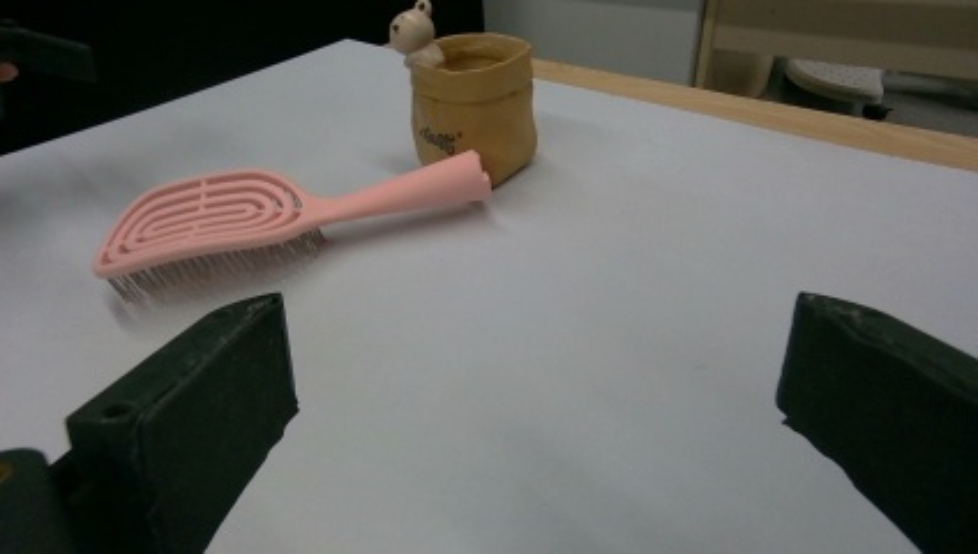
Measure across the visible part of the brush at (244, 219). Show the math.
Actual size ≈ 21.3 cm
Edges: (97, 255), (478, 163)
Size in pixels = √((478 − 97)² + (255 − 163)²) = 392 px
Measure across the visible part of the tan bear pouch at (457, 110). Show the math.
Actual size ≈ 7.5 cm
Edges: (413, 112), (530, 107)
Size in pixels = √((530 − 413)² + (112 − 107)²) = 117 px
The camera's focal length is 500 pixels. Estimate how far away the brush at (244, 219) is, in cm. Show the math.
Distance from the camera = focal length × actual size / size in pixels = 500 × 21.3 / 392 = 27.2 cm
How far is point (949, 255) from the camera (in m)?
0.237
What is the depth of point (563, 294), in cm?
24.5
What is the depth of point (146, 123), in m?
0.492
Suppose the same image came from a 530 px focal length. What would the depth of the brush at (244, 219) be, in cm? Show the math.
Distance from the camera = focal length × actual size / size in pixels = 530 × 21.3 / 392 = 28.8 cm
